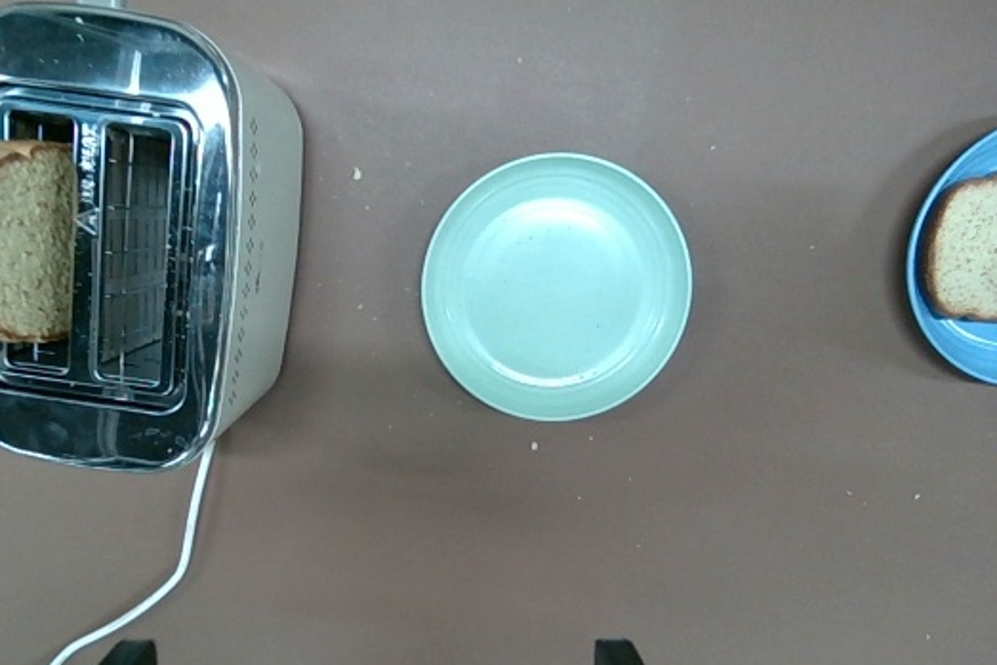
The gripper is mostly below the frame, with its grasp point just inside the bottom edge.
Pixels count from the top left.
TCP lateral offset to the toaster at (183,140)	11 centimeters to the left
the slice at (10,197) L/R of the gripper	left
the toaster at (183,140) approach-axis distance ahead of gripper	23 centimeters
